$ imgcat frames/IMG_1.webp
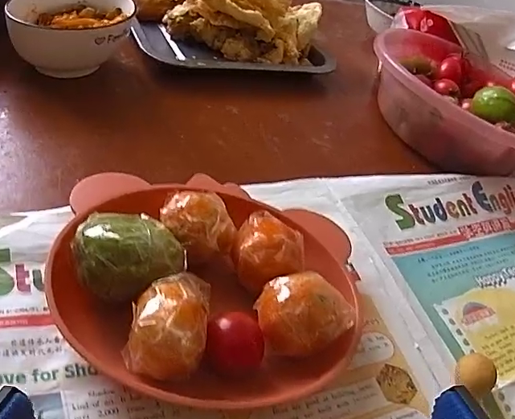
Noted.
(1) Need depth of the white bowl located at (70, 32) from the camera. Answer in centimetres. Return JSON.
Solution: {"value_cm": 34.6}
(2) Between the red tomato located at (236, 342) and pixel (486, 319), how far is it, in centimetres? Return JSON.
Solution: {"value_cm": 19.2}
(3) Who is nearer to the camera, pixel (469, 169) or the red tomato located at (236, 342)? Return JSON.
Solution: {"value": "red tomato located at (236, 342)"}
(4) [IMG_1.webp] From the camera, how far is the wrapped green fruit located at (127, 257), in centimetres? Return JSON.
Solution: {"value_cm": 21.8}
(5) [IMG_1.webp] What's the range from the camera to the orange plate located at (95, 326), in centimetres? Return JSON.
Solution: {"value_cm": 21.7}
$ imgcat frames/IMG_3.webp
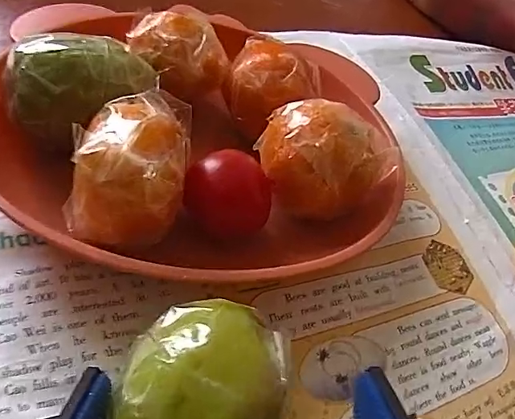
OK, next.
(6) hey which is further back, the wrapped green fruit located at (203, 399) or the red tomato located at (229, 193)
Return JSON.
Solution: {"value": "red tomato"}
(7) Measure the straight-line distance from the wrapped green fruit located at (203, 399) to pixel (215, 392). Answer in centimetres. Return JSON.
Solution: {"value_cm": 0.3}
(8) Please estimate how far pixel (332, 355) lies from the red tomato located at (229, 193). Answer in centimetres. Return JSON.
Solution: {"value_cm": 6.0}
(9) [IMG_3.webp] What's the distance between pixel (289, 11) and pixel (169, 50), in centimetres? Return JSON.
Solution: {"value_cm": 15.4}
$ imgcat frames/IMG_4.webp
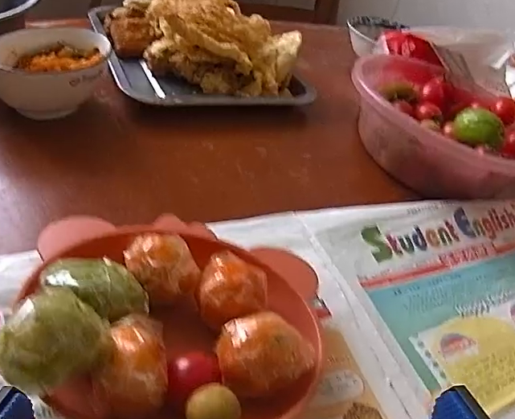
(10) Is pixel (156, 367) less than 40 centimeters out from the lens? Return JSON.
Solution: {"value": true}
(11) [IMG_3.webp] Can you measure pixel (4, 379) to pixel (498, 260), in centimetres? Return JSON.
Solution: {"value_cm": 19.9}
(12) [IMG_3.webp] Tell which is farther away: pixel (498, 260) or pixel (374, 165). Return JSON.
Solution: {"value": "pixel (498, 260)"}
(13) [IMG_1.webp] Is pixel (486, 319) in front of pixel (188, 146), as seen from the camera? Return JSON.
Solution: {"value": true}
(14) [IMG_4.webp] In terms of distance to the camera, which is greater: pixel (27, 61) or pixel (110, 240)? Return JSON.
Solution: {"value": "pixel (27, 61)"}
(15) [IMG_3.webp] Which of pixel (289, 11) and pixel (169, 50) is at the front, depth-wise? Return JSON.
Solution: {"value": "pixel (169, 50)"}
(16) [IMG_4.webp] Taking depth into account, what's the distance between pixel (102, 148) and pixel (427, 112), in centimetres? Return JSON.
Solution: {"value_cm": 31.1}
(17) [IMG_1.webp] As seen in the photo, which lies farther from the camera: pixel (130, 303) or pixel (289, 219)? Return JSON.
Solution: {"value": "pixel (289, 219)"}
